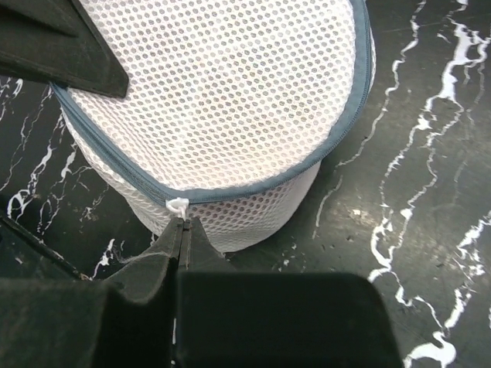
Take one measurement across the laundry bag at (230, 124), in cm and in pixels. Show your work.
Actual size ≈ 14.3 cm
Opposite edges: (66, 124), (352, 124)
Size in the image = 352 − 66 = 286 px
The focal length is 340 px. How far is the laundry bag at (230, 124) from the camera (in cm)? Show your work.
Depth = focal length × actual size ÷ size in the image = 340 × 14.3 ÷ 286 = 17.0 cm
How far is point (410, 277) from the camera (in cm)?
23.0
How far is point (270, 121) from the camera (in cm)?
16.2
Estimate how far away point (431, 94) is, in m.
0.252
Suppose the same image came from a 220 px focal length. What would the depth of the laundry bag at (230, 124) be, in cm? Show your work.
Depth = focal length × actual size ÷ size in the image = 220 × 14.3 ÷ 286 = 11.0 cm
